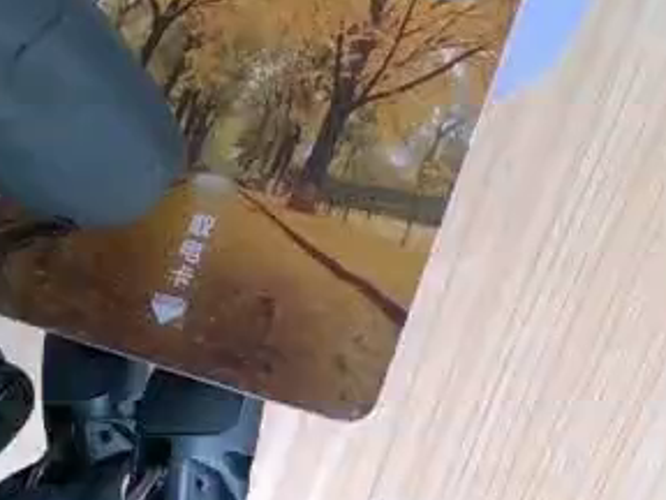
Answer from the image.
[request] How far does the camera sit from the surface at (465, 325)?
[reply] From where the picture was taken, the surface at (465, 325) is about 0.217 meters away.
[request] depth of the surface at (556, 170)
[reply] The surface at (556, 170) appears at a camera distance of 0.213 meters.
[request] Checking: how far is the surface at (493, 181) from my camera right now?
[reply] The surface at (493, 181) has a depth from the camera of 0.207 meters.
[request] What's the distance from my viewpoint to the surface at (560, 415)?
[reply] Seen from the camera, the surface at (560, 415) lies at a depth of 0.234 meters.
